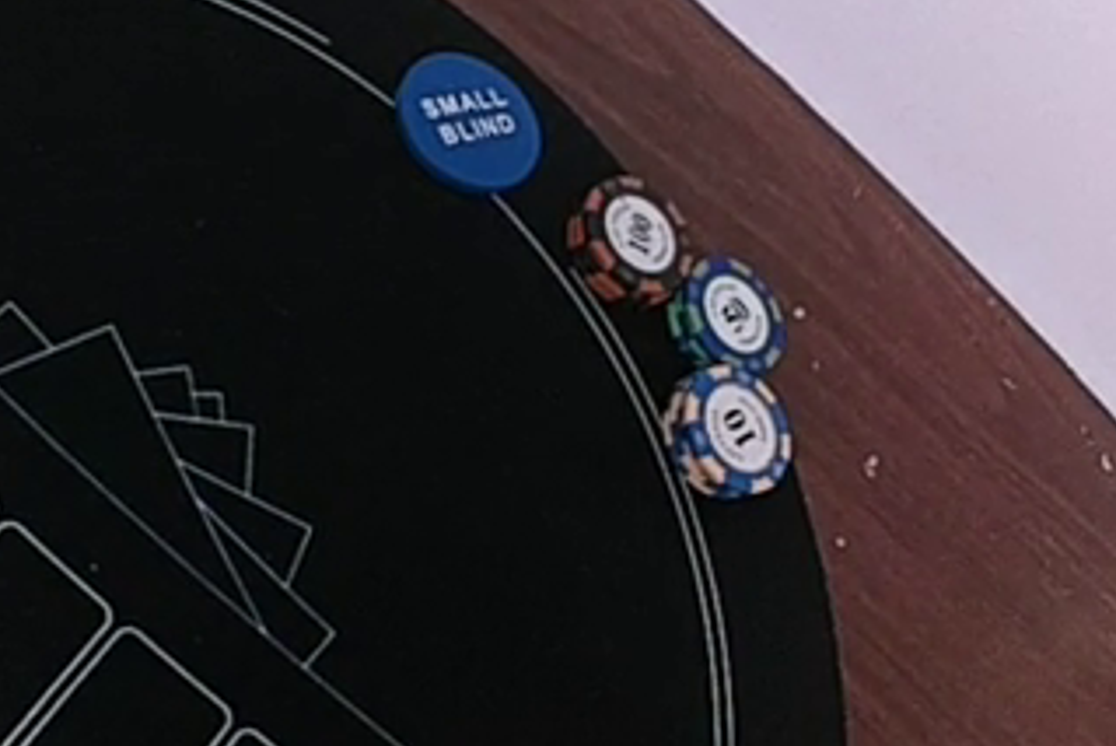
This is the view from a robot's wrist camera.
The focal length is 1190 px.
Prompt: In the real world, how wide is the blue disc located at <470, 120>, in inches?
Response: 2 inches

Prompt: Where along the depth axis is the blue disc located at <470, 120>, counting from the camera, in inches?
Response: 14 inches

